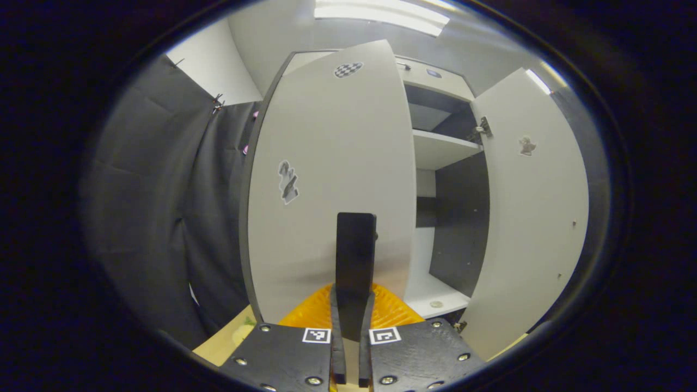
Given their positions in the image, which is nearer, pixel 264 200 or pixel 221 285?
pixel 264 200

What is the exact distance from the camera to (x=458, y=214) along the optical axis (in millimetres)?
446

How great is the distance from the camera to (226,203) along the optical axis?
2.390 feet

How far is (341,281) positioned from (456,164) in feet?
1.71

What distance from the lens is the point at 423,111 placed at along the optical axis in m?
0.45

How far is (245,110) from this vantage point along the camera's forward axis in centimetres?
81.7

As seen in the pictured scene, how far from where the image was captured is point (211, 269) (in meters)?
0.66

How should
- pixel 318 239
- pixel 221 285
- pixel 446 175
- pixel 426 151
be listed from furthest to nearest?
pixel 221 285 → pixel 446 175 → pixel 426 151 → pixel 318 239

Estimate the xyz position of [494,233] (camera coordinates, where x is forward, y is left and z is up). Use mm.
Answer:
(281, -329, -86)

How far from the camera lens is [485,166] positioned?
322 mm

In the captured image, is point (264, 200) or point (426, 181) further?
point (426, 181)

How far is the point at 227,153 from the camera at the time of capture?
0.76 metres

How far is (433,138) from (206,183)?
1015 millimetres

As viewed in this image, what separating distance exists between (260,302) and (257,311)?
3.6 centimetres

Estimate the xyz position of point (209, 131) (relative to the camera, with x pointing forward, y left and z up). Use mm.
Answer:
(738, 845, 473)

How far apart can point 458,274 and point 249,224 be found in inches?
21.76

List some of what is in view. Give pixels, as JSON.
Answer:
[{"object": "small checkered sticker", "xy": [348, 69]}, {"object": "grey picture sticker", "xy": [288, 182]}]

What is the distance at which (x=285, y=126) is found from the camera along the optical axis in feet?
0.87
